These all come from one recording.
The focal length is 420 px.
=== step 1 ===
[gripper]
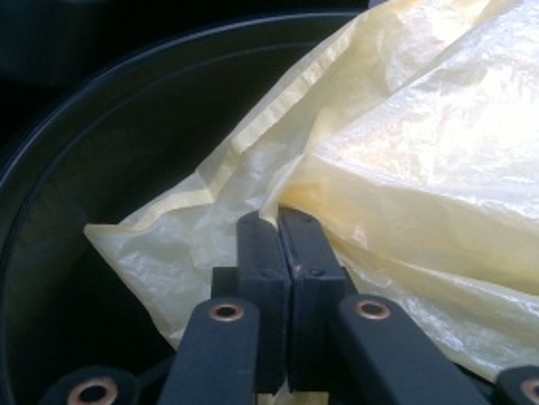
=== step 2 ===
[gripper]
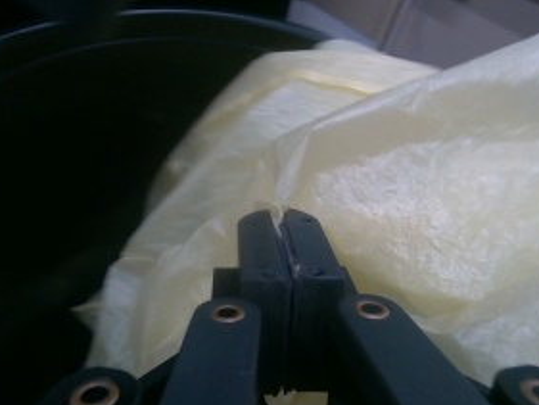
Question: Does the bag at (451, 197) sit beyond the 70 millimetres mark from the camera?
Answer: Yes.

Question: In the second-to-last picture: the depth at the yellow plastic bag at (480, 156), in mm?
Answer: That's 133 millimetres.

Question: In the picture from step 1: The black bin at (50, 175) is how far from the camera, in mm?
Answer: Roughly 159 millimetres.

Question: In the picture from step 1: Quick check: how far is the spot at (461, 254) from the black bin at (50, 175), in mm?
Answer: Straight line: 147 millimetres.

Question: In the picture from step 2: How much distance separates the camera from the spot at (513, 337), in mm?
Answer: That's 101 millimetres.

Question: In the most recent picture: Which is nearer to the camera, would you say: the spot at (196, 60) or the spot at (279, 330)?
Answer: I'd say the spot at (279, 330).

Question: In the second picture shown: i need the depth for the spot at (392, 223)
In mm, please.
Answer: Maybe 126 millimetres.

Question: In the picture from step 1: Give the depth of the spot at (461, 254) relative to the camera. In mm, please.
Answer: Roughly 118 millimetres.

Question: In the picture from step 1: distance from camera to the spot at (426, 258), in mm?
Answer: 122 millimetres, roughly.

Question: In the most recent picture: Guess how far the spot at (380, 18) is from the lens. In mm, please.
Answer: Close to 1561 millimetres.

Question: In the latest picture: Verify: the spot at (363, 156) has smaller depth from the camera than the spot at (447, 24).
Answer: Yes.

